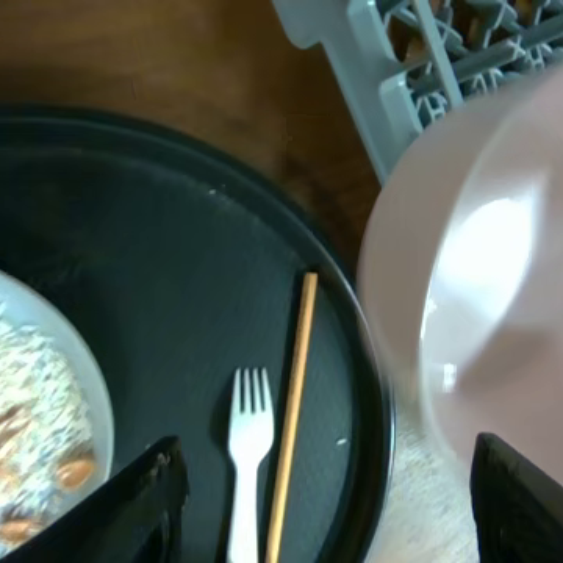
From the camera's view, is the fork located at x=249, y=435 to the right of my hand?
A: Yes
B: No
B

Consider the fork located at x=249, y=435. Is the round tray located at x=75, y=196 to its right or its left in the image?
A: right
B: left
B

Should the fork located at x=249, y=435 go down or up in the frame in order to reach the round tray located at x=75, y=196?
A: up
B: down
A

